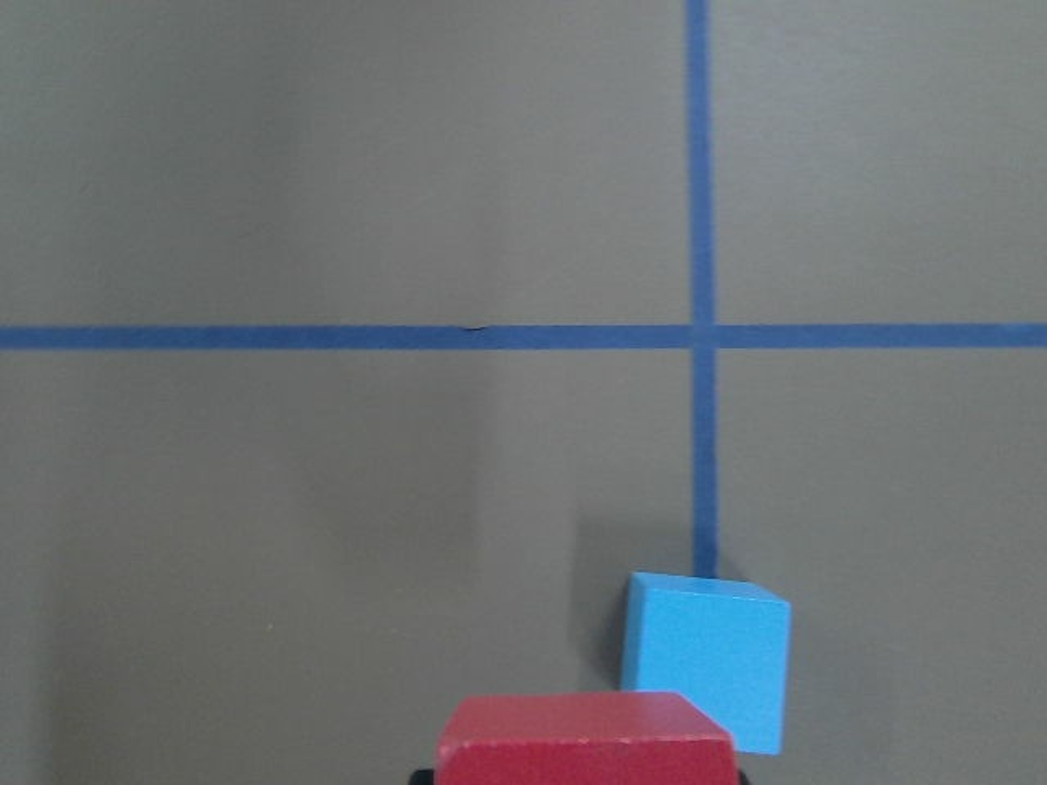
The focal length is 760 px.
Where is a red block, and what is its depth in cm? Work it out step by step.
Location: (583, 736)
Edge pixels: (440, 738), (730, 738)
Apparent size = 730 - 440 = 290 px
Physical size ≈ 5.2 cm
Depth = focal length · physical size / apparent size = 760 · 5.2 / 290 = 13.6 cm
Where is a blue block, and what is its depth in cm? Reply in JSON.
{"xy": [707, 638], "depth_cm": 25.3}
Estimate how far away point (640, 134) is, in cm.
32.4
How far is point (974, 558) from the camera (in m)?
0.300
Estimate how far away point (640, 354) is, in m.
0.314
